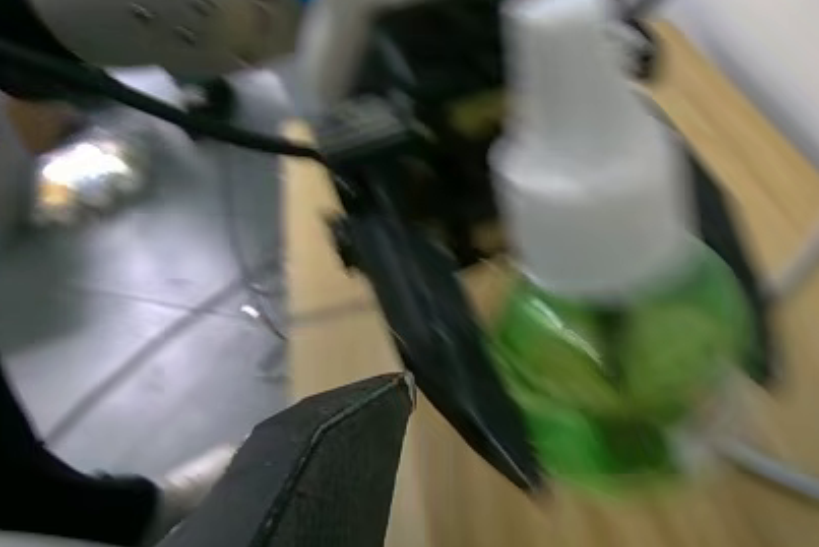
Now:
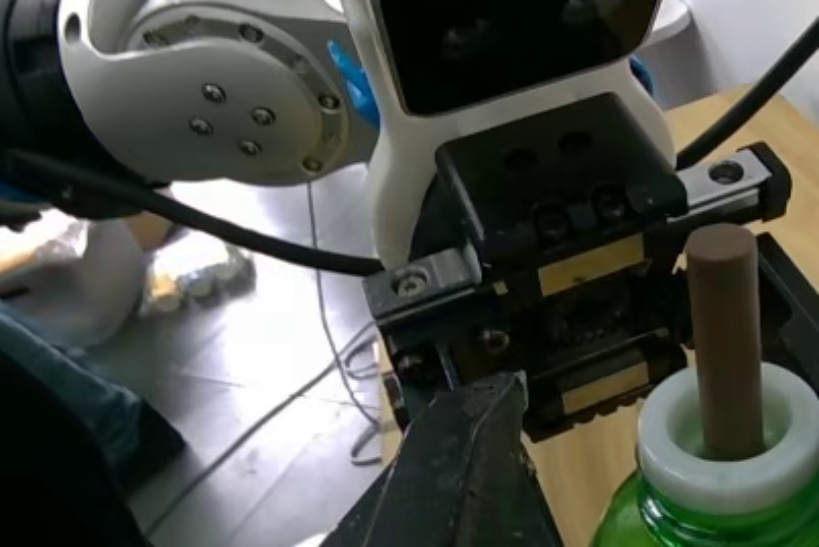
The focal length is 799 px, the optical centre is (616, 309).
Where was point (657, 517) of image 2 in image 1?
moved
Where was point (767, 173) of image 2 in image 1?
moved
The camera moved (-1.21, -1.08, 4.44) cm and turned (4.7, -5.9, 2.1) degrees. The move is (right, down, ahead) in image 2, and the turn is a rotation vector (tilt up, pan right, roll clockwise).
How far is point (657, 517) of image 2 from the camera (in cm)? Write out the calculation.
In image 1: it moved, so can't triangulate
Depth by eye: about 9.6 cm
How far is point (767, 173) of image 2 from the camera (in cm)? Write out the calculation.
In image 1: it moved, so can't triangulate
Depth by eye: about 14.4 cm
